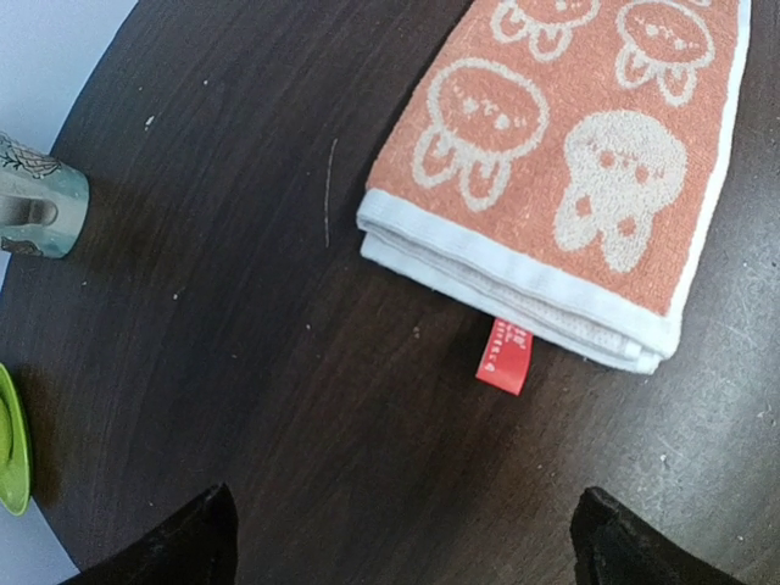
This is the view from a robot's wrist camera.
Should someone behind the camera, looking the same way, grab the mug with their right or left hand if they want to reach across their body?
right
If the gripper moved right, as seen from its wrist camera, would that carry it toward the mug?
no
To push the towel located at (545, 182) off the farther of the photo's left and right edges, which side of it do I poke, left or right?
right
